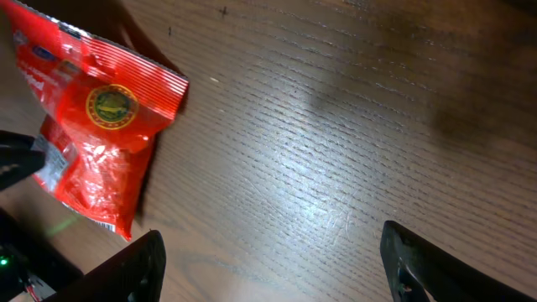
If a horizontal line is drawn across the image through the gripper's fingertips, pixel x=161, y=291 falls below it.
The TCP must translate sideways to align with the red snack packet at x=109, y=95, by 99 mm to the left.
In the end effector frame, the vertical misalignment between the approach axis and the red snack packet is 32 mm up.
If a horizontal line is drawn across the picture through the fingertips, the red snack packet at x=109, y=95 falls above it.
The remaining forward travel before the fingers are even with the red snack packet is 96 mm.
